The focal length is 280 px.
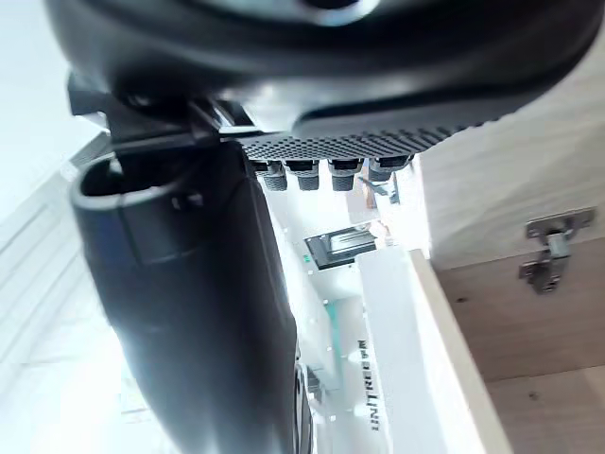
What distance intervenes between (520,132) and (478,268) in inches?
4.82

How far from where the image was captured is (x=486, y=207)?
8.70 inches

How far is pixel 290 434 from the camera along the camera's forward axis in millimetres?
73

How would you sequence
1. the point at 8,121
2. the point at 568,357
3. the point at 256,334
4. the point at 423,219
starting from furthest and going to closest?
the point at 8,121
the point at 568,357
the point at 423,219
the point at 256,334

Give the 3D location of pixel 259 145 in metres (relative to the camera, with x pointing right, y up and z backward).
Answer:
(-0.012, 0.020, -0.068)

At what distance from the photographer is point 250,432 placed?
0.064 metres

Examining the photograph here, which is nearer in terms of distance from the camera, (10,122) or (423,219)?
(423,219)

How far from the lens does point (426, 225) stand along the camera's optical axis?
235 millimetres

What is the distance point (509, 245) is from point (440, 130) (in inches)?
9.15

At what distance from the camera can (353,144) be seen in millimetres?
70

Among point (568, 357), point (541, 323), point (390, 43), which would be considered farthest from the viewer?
point (568, 357)

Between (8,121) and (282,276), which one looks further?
(8,121)

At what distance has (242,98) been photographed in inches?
1.87

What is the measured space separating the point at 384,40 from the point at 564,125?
0.710 feet

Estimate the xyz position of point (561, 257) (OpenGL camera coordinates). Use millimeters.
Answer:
(213, -23, -240)

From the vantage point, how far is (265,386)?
6.3 cm

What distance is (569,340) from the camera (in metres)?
0.343

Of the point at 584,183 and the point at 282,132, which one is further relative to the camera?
the point at 584,183

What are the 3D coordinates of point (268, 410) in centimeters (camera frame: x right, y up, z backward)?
(-0.9, -4.1, -6.5)

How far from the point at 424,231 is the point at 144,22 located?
245mm

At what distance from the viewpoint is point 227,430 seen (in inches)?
2.44

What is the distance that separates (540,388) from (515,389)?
3.0 cm

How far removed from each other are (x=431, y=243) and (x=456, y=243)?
0.020 metres
